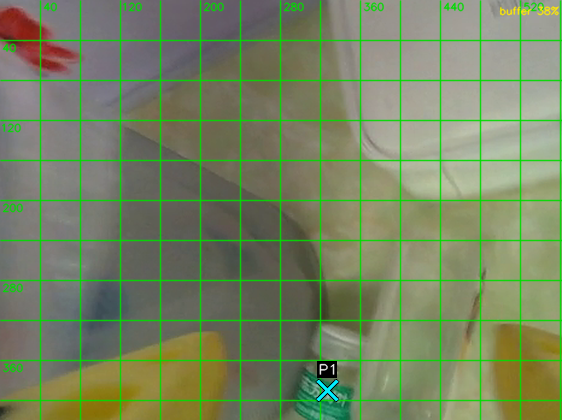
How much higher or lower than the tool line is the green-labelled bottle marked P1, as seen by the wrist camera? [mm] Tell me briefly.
190 millimeters down in the tool frame.
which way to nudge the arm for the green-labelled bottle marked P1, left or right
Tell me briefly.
I'm going with left.
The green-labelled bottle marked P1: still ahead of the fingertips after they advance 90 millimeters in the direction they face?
yes
